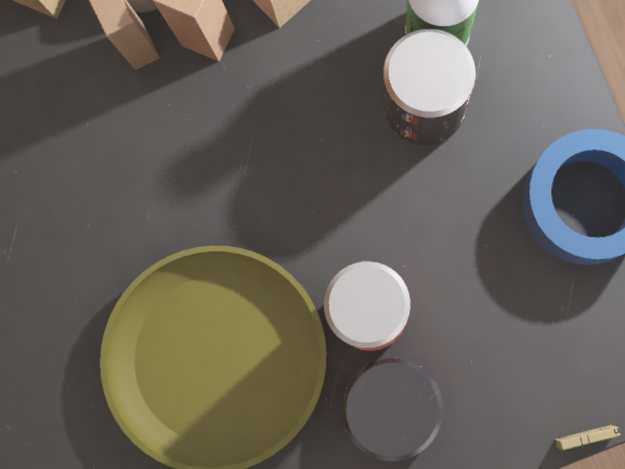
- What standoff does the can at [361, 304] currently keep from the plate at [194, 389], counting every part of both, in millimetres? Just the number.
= 9
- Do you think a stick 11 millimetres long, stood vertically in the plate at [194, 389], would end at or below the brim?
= yes
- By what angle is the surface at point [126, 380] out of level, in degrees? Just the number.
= 34
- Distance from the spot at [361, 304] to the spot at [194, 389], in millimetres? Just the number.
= 201
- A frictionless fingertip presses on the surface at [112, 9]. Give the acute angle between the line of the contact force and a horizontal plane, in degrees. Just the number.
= 90
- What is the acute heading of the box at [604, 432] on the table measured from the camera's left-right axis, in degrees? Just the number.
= 13
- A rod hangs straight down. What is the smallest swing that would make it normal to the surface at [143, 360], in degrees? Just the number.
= 0
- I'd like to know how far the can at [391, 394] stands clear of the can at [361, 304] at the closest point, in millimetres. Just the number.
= 9
